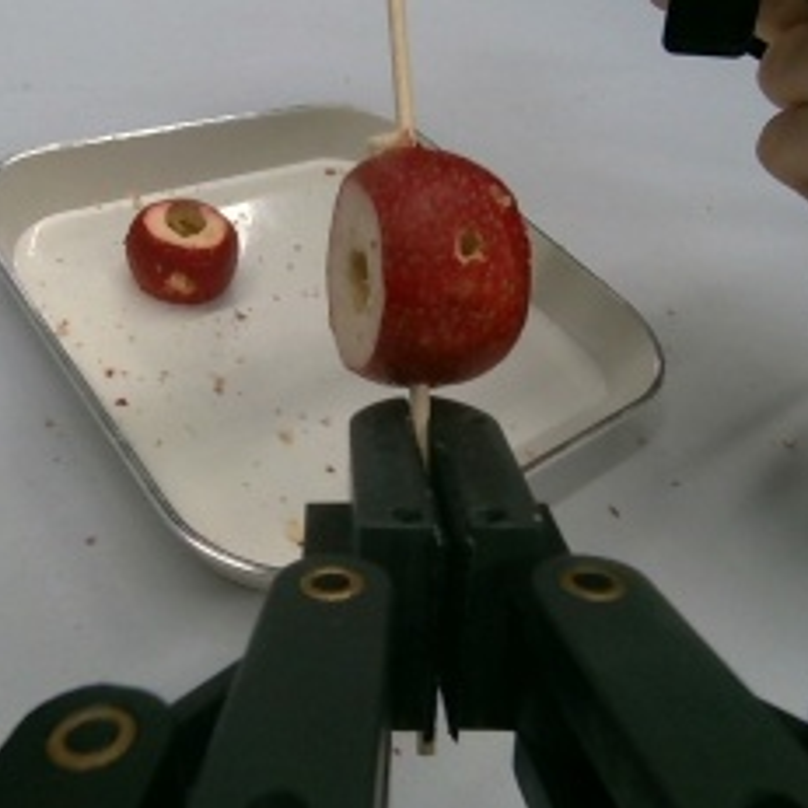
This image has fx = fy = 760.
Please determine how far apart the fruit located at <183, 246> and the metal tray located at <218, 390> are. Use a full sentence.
Between the fruit located at <183, 246> and the metal tray located at <218, 390>, the distance is 3.9 cm.
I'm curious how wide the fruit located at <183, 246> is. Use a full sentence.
The real width of the fruit located at <183, 246> is roughly 2.8 cm.
